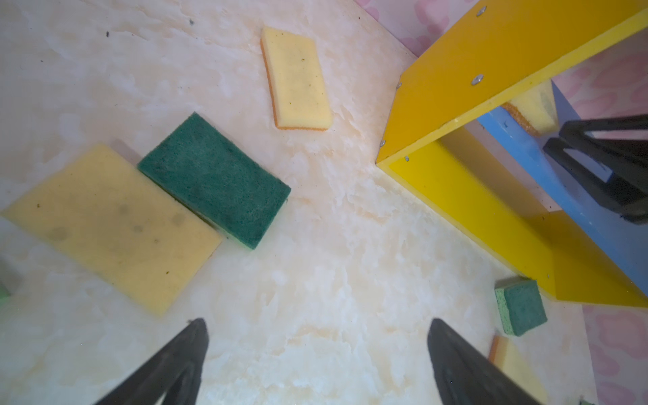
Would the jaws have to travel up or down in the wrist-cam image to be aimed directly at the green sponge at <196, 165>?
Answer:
up
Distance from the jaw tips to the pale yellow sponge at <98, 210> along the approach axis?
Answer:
roughly 84 millimeters
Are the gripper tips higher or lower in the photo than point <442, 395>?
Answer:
higher
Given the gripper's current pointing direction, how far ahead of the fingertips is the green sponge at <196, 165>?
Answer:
roughly 133 millimeters
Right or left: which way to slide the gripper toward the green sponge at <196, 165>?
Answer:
left
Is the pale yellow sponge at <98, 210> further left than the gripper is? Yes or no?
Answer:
yes
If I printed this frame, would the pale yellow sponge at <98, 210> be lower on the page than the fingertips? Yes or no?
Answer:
no
